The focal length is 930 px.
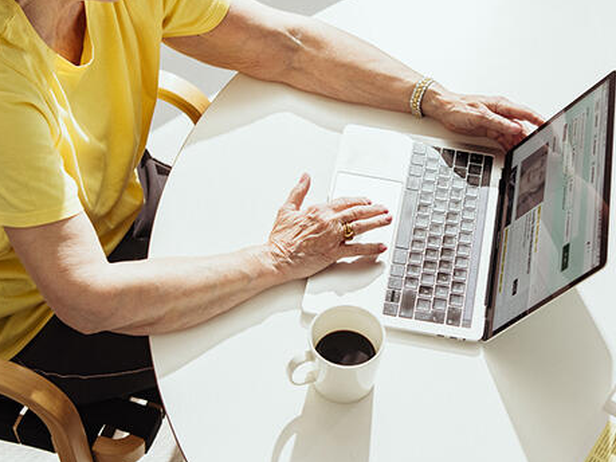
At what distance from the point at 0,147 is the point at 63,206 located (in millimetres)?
103

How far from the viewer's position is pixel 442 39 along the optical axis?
158 centimetres

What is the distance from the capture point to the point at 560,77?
149 centimetres

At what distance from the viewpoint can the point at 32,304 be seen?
1.47m

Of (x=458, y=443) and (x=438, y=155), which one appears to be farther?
(x=438, y=155)

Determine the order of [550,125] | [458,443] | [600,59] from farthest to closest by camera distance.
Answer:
[600,59] > [550,125] > [458,443]

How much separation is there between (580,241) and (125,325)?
1.93ft

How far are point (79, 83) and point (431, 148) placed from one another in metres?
0.52

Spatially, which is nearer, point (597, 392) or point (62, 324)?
point (597, 392)

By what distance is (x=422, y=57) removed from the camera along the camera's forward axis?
1546mm

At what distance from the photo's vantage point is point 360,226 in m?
1.28

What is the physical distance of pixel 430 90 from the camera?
1430 millimetres

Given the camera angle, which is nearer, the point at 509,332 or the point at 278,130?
the point at 509,332

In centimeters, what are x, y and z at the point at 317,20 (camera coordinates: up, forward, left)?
(35, 157, -2)

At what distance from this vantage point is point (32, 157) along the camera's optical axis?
1206 millimetres

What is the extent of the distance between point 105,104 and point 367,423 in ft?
2.10

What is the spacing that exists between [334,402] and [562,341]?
0.30m

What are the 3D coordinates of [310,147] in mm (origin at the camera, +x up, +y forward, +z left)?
(128, 1425, -5)

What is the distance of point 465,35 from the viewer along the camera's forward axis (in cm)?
158

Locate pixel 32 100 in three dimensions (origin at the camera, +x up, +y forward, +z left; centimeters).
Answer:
(17, 122, 35)

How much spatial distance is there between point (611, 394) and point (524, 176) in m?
0.33

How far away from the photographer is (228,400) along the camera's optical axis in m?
1.14

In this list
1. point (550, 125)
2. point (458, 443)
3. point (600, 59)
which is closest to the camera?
point (458, 443)
